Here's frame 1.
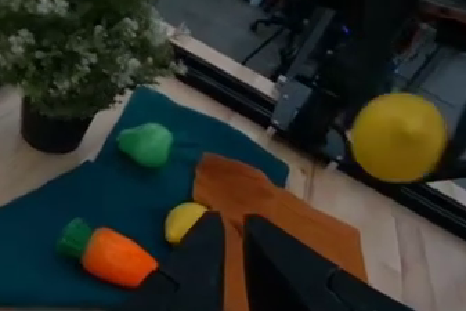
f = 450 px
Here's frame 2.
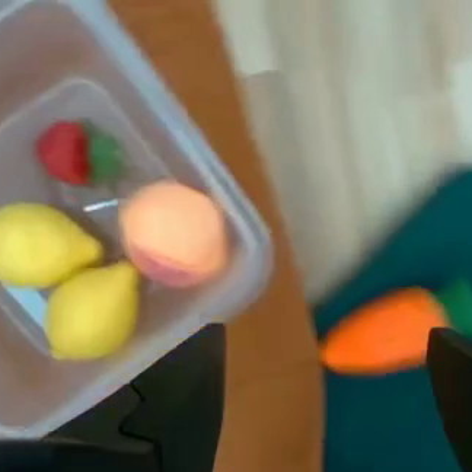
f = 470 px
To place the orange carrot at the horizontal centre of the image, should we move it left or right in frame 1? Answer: right
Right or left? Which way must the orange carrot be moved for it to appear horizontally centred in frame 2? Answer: left
